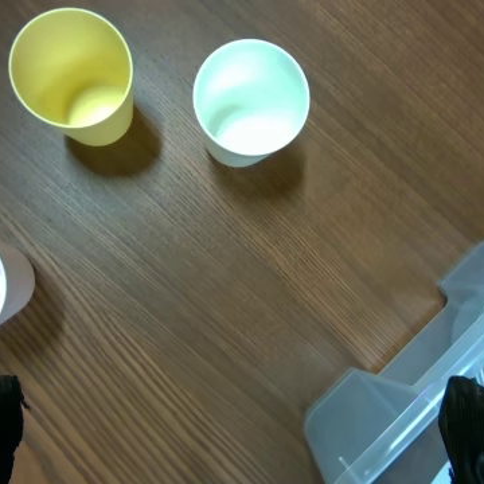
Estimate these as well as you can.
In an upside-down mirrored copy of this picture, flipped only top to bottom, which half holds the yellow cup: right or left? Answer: left
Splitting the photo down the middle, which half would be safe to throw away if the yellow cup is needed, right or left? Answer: right
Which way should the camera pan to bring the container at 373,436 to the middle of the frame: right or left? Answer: right
